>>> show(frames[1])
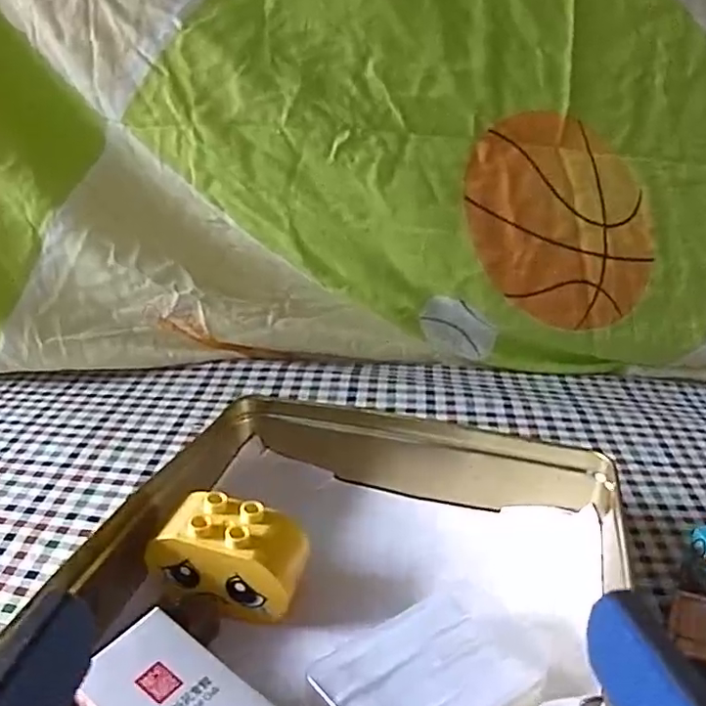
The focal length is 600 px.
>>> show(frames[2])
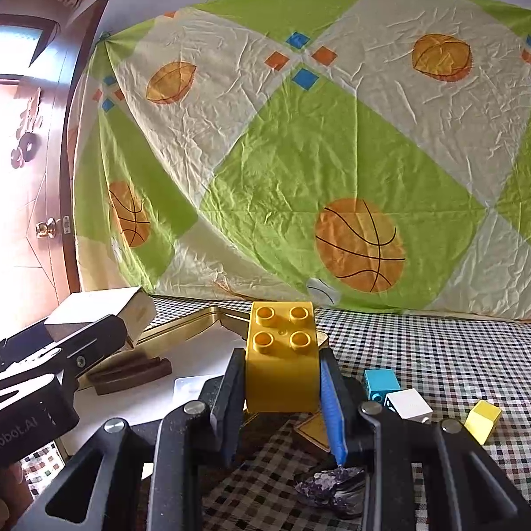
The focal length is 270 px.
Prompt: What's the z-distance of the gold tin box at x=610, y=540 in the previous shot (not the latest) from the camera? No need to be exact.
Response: approximately 23 centimeters

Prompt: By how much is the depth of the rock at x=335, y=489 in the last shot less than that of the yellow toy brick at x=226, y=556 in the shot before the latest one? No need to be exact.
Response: 9 centimeters

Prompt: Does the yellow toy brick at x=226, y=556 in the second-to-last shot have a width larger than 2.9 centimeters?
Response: yes

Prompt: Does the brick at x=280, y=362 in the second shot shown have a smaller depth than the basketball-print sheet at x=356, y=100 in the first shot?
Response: yes

